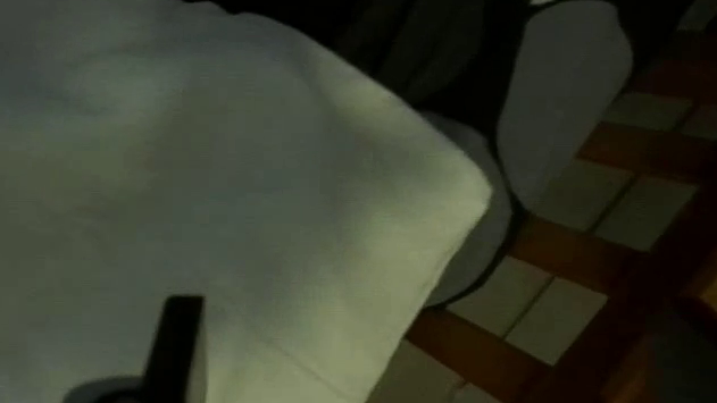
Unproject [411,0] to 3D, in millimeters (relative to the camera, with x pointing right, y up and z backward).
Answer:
(28, 110, -466)

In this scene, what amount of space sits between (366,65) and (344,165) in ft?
0.29

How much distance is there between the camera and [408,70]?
1.515 ft

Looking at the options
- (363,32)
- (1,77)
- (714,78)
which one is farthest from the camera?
(714,78)

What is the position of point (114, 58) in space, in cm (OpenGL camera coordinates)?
(-11.7, 6.9, -39.3)

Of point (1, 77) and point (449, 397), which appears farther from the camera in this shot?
point (449, 397)

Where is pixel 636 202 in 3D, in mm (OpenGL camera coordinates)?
(185, -1, -585)

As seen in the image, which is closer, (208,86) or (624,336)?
(208,86)

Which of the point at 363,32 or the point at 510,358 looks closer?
the point at 363,32

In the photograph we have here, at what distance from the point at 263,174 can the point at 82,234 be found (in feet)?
0.30

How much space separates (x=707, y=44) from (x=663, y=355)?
52.4 centimetres

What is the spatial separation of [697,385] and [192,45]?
300mm

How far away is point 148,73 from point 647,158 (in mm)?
355

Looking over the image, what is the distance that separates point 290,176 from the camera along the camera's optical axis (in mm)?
391

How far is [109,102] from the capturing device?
0.38m

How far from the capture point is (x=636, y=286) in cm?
52.4

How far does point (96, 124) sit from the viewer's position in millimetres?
378

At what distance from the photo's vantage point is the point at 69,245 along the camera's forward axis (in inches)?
15.02

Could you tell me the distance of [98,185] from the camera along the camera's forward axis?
0.38 metres

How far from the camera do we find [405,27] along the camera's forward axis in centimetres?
46.4

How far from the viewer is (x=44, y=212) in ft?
1.25

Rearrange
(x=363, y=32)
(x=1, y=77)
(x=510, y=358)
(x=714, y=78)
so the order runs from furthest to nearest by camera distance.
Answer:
(x=714, y=78)
(x=510, y=358)
(x=363, y=32)
(x=1, y=77)

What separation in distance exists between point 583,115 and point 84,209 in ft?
0.93
